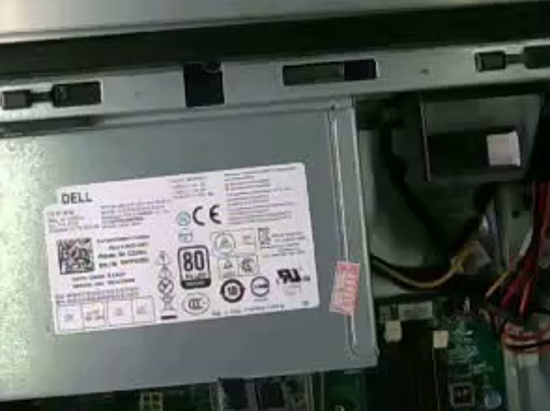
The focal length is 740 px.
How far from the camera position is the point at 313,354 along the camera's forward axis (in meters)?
0.223

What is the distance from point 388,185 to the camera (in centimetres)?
37.5

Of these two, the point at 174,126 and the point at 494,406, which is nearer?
the point at 174,126

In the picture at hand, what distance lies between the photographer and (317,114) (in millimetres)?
219

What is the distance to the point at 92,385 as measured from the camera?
0.709 feet

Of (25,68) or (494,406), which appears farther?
(494,406)

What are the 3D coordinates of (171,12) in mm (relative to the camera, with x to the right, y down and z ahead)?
(-53, -99, 370)

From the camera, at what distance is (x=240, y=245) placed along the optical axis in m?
0.219

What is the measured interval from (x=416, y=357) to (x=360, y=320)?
0.155 metres

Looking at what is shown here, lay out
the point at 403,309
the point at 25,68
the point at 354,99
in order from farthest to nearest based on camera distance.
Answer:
1. the point at 403,309
2. the point at 354,99
3. the point at 25,68

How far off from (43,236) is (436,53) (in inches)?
4.92

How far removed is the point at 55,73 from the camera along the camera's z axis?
0.657 feet

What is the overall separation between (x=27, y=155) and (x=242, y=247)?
0.068m

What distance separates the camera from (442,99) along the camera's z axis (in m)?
0.225

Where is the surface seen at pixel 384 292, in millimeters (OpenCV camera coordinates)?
(53, 42, 373)

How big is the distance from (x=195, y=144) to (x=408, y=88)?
0.208 ft

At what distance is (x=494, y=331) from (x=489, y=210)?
57mm

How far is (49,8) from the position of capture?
0.363 m

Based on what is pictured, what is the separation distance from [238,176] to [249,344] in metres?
0.049

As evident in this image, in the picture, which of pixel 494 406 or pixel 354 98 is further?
pixel 494 406

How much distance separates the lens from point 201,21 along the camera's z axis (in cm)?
37.2

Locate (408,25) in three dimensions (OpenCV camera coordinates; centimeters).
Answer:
(3.8, -5.2, 21.2)

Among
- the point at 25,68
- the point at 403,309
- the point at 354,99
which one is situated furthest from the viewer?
the point at 403,309
